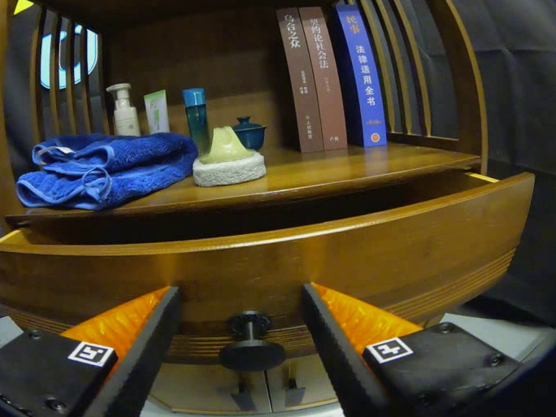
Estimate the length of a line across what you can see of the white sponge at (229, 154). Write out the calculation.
True span ~ 6.5 cm
Opposite edges: (196, 158), (259, 152)
Span in pixels = sqrt((259 - 196)**2 + (158 - 152)**2) = 63 px
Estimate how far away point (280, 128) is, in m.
0.543
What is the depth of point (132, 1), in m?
0.359
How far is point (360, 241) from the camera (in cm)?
13.5
